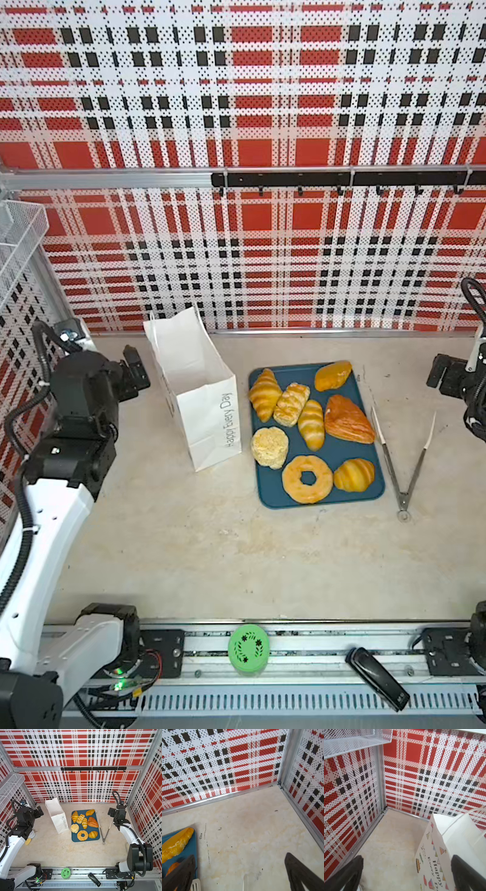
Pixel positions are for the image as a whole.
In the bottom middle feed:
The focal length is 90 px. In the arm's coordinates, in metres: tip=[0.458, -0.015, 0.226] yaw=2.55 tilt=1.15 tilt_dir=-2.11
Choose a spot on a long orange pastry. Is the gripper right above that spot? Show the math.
Long orange pastry: at (170, 848)
Spot straight below the gripper: (248, 876)
Offset right in the picture ≈ -0.224 m
Offset up in the picture ≈ 0.066 m
Picture right, in the arm's axes = (cos(yaw), sin(yaw)) = (cos(2.55), sin(2.55)) = (-0.830, 0.558)
Picture up, in the arm's axes = (-sin(yaw), cos(yaw)) = (-0.558, -0.830)
Move = offset right × picture right + offset up × picture up = -0.224 × (-0.830, 0.558) + 0.066 × (-0.558, -0.830) = (0.149, -0.180) m
New position = tip + move = (0.458, -0.015) + (0.149, -0.180) = (0.607, -0.195) m
Length of the move = √(0.149² + (-0.180)²) = 0.234 m
Lined up (within 0.02 m)? 0.234 ≥ 0.02, so no
